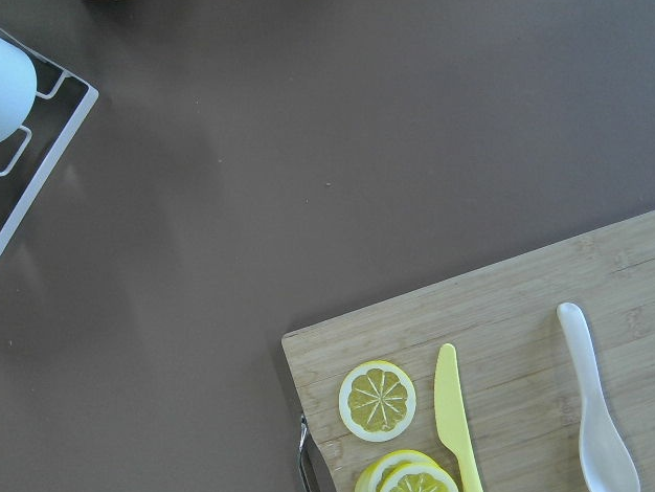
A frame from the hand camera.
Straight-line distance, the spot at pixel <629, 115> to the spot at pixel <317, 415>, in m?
approx 0.347 metres
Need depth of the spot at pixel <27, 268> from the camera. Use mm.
398 millimetres from the camera.
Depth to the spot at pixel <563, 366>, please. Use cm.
The depth is 36.6 centimetres.
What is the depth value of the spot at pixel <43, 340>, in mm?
I'd estimate 392 millimetres.
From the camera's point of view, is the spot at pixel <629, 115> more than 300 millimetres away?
yes
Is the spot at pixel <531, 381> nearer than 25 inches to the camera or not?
yes
